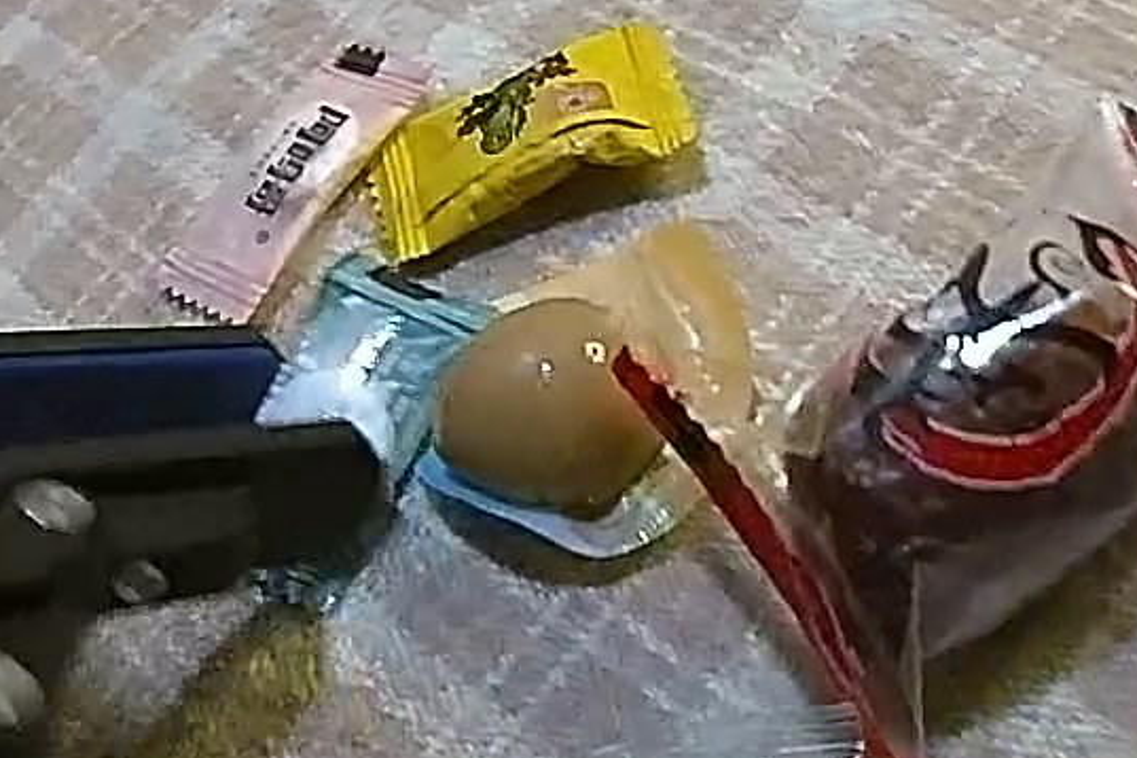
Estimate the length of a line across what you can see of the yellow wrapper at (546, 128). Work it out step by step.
Physical size ≈ 4.6 cm
Opposite edges: (375, 197), (678, 77)
Size in the image = √((678 − 375)² + (197 − 77)²) = 326 px
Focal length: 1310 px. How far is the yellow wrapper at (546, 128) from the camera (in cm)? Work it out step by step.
Distance = focal length × physical size / size in the image = 1310 × 4.6 / 326 = 18.5 cm
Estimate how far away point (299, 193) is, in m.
0.180
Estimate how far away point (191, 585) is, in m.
0.129
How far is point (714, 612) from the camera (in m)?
0.150
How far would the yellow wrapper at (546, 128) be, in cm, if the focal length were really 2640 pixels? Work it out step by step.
Distance = focal length × physical size / size in the image = 2640 × 4.6 / 326 = 37.3 cm
